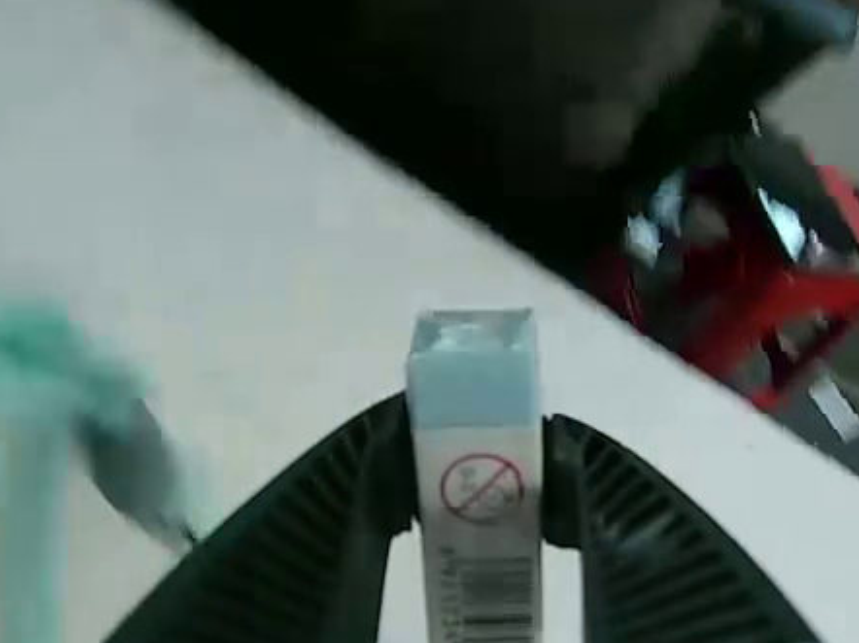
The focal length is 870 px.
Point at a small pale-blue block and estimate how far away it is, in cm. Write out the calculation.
Pixel: (475, 494)
Edges: (420, 530), (541, 522)
Size in pixels = √((541 - 420)² + (530 - 522)²) = 121 px
Real size ≈ 1.8 cm
Distance = focal length · real size / size in pixels = 870 · 1.8 / 121 = 12.9 cm
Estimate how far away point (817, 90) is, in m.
2.104
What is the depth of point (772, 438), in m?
0.553
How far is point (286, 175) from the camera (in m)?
0.477
